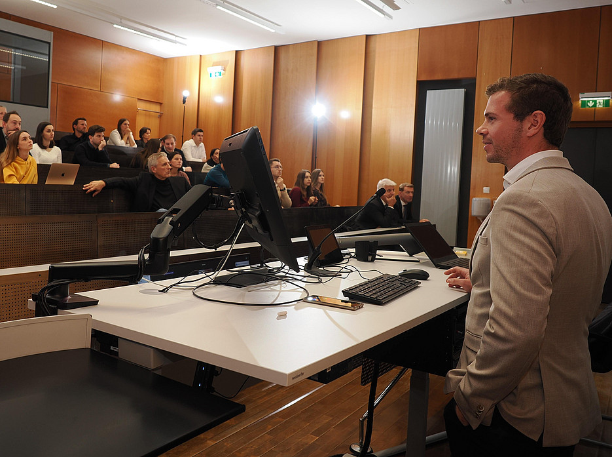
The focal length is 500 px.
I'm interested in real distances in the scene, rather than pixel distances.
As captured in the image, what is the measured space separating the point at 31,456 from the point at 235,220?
10.1 feet

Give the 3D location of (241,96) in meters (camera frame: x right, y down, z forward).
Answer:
(-1.25, -2.54, 9.53)

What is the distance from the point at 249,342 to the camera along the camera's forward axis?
1048mm

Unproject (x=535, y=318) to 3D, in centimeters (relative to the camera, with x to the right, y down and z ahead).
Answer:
(50, 19, 108)

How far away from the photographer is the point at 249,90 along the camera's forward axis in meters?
9.40

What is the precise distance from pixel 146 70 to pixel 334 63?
4.22m

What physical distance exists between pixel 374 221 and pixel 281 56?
5266mm

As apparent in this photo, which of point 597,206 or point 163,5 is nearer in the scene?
point 597,206

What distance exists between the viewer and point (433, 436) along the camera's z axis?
7.35 ft

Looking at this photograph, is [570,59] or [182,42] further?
[182,42]

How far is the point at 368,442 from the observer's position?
6.38ft

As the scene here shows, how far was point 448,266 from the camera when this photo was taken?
2277 mm

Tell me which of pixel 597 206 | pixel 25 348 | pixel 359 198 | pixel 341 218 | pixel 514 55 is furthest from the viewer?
pixel 359 198

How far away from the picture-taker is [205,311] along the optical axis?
130 cm

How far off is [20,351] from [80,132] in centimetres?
674

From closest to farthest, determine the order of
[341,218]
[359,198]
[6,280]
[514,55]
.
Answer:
[6,280]
[341,218]
[514,55]
[359,198]

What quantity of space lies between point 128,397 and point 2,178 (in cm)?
424

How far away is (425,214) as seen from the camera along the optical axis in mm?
7789

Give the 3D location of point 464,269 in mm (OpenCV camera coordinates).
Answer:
(594, 155, 1857)

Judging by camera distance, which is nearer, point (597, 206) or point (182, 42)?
point (597, 206)

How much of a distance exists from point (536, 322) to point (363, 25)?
7.64 metres

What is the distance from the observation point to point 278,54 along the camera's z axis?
9.19 metres

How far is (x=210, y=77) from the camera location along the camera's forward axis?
388 inches
